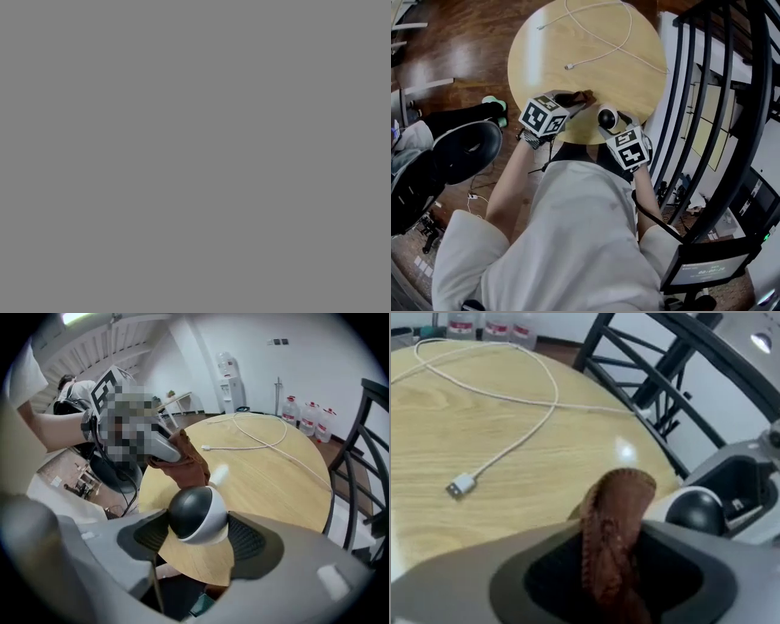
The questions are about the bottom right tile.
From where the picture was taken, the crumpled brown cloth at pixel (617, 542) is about 9.2cm away.
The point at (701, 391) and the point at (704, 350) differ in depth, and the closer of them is the point at (704, 350).
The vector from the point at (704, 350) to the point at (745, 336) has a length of 404.6cm.
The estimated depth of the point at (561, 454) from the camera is 22.9cm.
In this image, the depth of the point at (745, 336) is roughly 211.5cm.
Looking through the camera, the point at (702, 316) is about 79.1cm away.
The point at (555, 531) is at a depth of 9.6cm.
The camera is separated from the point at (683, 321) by 36.6cm.
